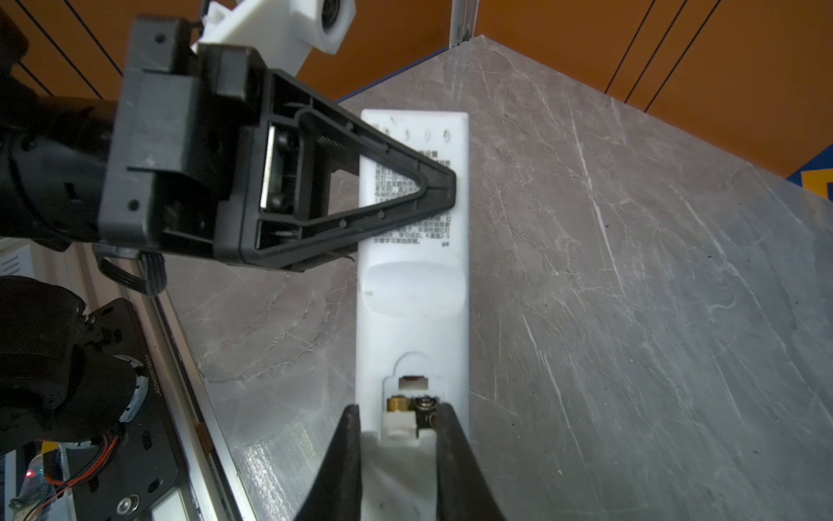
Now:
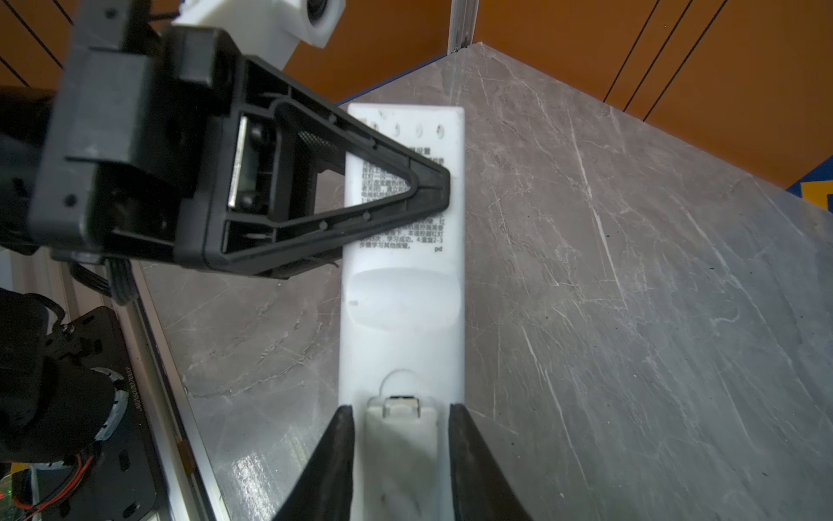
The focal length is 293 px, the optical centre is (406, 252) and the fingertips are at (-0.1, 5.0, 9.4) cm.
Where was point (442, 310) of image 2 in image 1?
[449, 299]
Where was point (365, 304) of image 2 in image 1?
[379, 294]
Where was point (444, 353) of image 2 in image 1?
[450, 338]
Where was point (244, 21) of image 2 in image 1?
[265, 33]
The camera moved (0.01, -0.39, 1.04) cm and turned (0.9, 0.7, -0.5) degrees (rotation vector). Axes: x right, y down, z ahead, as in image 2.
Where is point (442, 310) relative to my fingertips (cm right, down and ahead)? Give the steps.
In image 1: (449, 299)
Lens distortion: small, but non-square pixels can throw off triangulation
Depth ≈ 10.9 cm
Right of the camera ≈ 1.3 cm
Down from the camera ≈ 2.0 cm
From the fingertips = (right, down, depth) - fingertips = (1.3, 2.0, 10.9) - (-0.1, 5.0, 9.4) = (1.4, -3.0, 1.5) cm
If I closed now, would that point be between the fingertips? no
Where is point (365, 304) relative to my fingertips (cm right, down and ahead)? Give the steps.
In image 1: (379, 294)
Lens distortion: small, but non-square pixels can throw off triangulation
Depth ≈ 11.0 cm
Right of the camera ≈ -1.6 cm
Down from the camera ≈ 1.8 cm
From the fingertips = (right, down, depth) - fingertips = (-1.6, 1.8, 11.0) - (-0.1, 5.0, 9.4) = (-1.5, -3.2, 1.6) cm
If I closed now, would that point be between the fingertips? no
